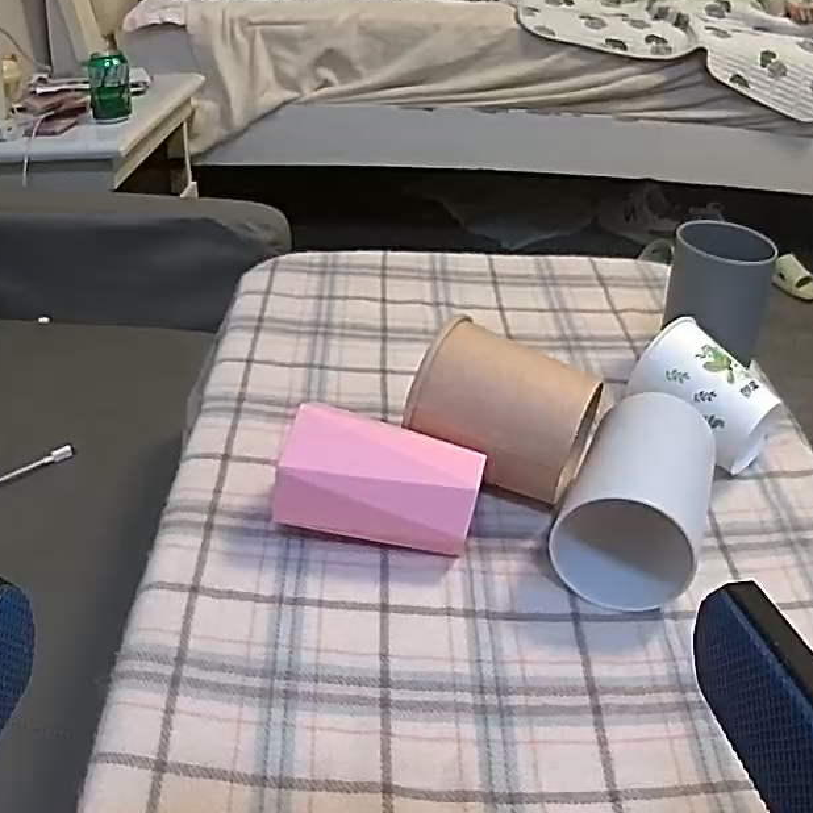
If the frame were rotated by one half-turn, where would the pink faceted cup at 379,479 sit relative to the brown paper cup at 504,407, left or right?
right
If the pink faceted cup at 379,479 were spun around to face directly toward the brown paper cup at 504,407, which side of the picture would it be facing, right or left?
right
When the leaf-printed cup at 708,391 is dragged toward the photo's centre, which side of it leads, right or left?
left
